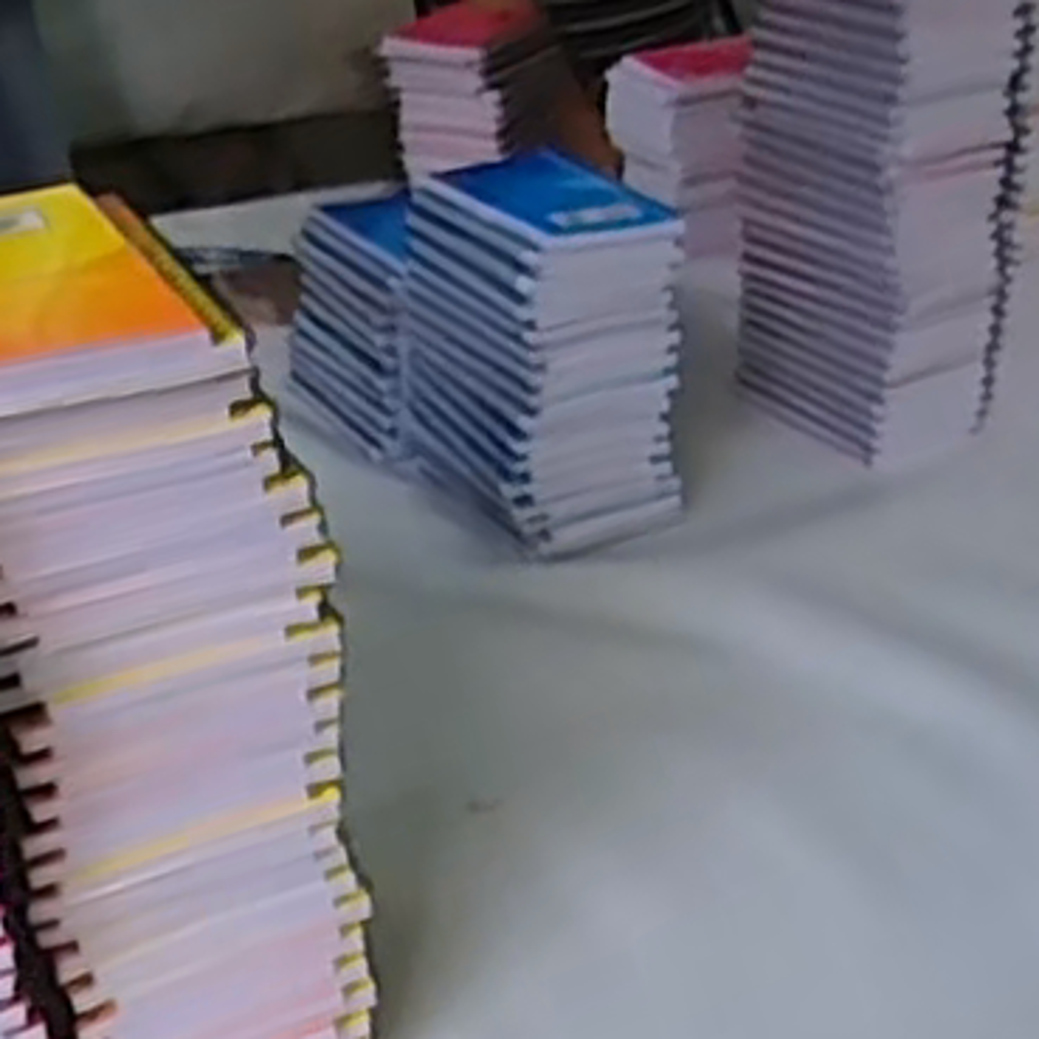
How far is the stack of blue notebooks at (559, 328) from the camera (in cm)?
91.4
